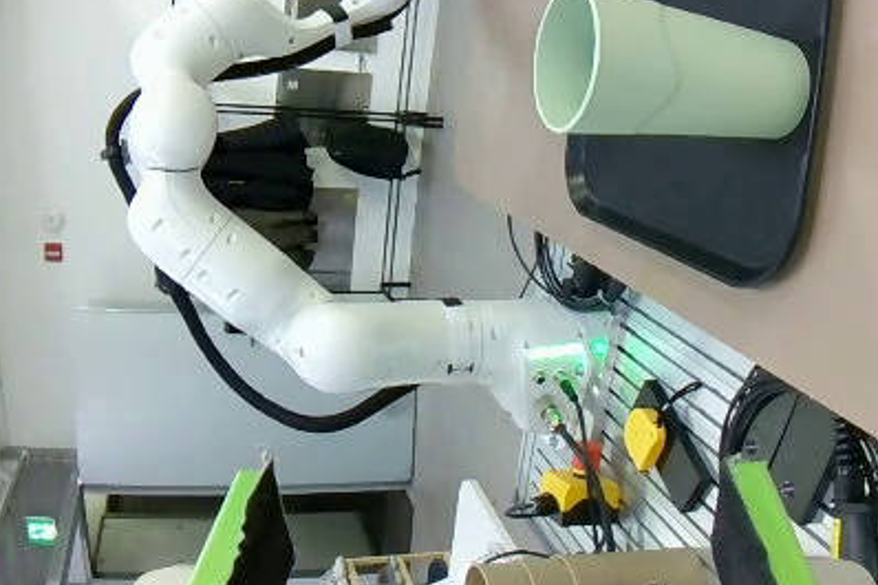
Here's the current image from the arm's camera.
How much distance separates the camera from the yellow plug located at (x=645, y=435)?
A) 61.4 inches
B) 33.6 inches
B
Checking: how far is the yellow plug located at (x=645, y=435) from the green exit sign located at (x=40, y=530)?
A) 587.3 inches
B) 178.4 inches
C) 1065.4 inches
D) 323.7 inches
B
